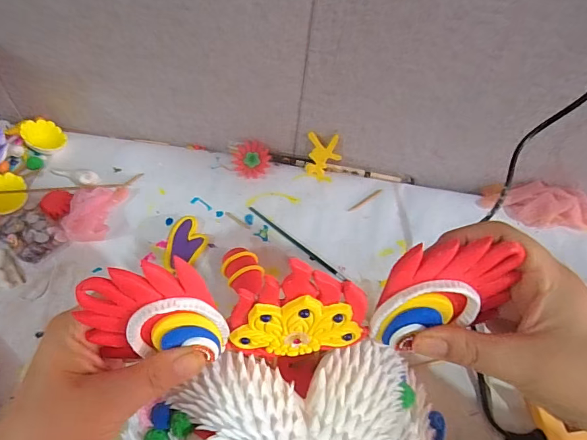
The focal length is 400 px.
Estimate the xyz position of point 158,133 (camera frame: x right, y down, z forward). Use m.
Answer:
(-0.184, -0.117, 0.516)

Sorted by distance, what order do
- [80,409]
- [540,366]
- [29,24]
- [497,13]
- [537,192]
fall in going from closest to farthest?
[80,409] → [540,366] → [497,13] → [29,24] → [537,192]

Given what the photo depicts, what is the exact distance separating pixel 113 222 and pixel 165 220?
62 mm

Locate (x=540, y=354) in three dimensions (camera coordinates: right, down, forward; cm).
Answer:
(11.6, 6.5, 21.0)

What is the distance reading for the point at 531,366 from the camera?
210 millimetres

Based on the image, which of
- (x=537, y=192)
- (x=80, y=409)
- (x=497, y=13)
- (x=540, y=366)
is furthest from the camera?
(x=537, y=192)

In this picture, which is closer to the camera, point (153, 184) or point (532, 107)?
point (532, 107)

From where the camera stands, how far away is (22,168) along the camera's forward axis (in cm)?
47.4

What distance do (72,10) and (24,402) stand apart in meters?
0.39

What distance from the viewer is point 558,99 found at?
0.41 metres

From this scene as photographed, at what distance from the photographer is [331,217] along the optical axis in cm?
47.7

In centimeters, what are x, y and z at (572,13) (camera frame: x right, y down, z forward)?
(21.2, -16.1, 35.2)

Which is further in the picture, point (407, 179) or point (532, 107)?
point (407, 179)

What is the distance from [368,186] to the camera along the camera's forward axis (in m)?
0.51

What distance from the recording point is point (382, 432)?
23.2 centimetres

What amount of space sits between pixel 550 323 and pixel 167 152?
0.45 m

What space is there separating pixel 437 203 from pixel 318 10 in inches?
10.19

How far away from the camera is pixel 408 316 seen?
0.765 feet

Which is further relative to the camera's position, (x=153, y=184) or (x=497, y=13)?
(x=153, y=184)

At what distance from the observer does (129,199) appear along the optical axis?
18.36 inches

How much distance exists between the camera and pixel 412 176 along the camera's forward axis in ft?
1.69

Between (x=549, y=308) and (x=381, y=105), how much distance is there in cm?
28.4

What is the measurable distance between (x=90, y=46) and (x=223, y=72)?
156 millimetres
